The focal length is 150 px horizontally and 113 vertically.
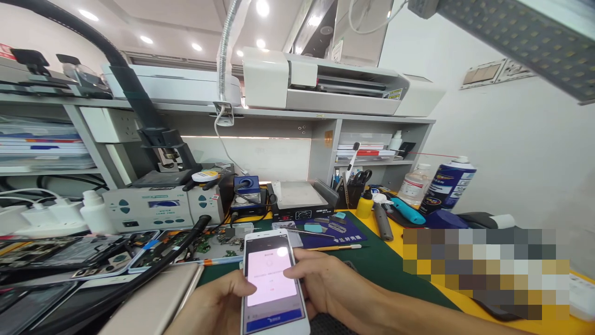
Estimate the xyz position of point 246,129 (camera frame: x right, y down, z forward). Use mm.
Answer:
(-172, -177, 523)

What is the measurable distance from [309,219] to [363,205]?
15.0cm

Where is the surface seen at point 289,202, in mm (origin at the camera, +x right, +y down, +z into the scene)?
(-15, 118, 380)

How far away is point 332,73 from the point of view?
18.35 inches

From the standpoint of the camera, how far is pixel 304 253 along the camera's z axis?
213mm

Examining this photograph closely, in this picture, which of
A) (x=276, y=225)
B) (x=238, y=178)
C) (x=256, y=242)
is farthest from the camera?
(x=238, y=178)

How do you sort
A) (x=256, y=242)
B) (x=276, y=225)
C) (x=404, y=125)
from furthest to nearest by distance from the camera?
(x=404, y=125)
(x=276, y=225)
(x=256, y=242)

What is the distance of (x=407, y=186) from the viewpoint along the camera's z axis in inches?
19.07

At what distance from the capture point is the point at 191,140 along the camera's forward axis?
0.488 meters

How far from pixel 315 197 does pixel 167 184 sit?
33.8 centimetres

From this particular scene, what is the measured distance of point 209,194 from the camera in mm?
309

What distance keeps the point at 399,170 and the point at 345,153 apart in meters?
0.306

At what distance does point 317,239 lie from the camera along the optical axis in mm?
315

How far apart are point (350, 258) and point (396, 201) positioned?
0.270 m

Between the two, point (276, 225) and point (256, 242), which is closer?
point (256, 242)

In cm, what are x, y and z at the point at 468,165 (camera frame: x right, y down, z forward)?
(41.3, -0.5, 35.6)

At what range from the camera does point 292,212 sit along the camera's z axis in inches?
14.26

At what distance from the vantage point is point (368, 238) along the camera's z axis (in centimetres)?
32.6

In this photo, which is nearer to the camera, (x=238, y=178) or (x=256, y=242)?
(x=256, y=242)

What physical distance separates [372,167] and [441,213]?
0.981ft

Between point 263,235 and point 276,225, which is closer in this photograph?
point 263,235

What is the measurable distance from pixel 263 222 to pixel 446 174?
48.7 cm

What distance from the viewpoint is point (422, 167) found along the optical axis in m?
0.457
